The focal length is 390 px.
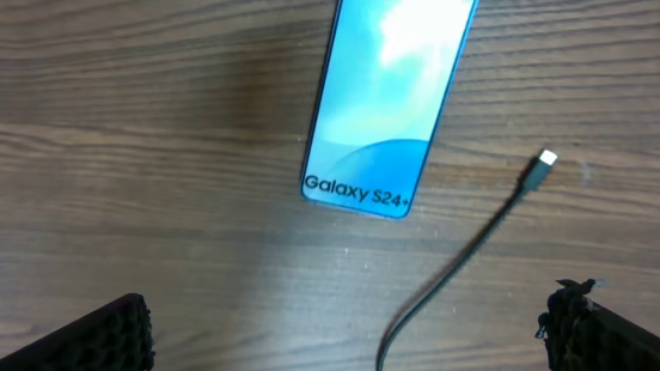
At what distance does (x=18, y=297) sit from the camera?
12.02 inches

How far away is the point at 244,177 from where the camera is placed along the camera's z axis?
26.4 centimetres

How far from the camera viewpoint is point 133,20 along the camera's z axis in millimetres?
230

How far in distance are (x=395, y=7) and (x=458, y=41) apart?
4.1cm

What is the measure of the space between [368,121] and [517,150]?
101mm

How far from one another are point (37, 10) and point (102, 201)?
0.124m

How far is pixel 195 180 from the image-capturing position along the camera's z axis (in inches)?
10.47

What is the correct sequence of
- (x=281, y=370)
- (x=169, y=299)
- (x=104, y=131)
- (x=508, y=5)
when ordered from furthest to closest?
1. (x=281, y=370)
2. (x=169, y=299)
3. (x=104, y=131)
4. (x=508, y=5)

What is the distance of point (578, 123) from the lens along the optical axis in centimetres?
24.4

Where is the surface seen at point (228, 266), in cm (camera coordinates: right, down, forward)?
(-7.5, 6.0, 29.0)

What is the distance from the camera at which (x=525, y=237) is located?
0.900ft

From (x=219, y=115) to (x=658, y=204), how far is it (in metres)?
0.304

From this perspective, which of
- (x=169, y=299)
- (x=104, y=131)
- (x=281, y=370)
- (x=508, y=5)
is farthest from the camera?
(x=281, y=370)

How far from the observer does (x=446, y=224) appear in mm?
273

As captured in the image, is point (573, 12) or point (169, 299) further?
point (169, 299)

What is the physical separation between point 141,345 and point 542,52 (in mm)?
250

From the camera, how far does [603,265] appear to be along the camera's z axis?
0.922 ft

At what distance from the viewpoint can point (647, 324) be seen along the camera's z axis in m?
0.299

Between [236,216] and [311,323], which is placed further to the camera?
[311,323]

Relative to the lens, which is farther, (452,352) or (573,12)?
(452,352)

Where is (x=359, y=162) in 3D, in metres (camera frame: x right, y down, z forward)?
(0.019, -0.015, 0.250)

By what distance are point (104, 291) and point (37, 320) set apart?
6.7 centimetres

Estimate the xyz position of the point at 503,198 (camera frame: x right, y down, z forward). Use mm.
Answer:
(119, 9, 264)
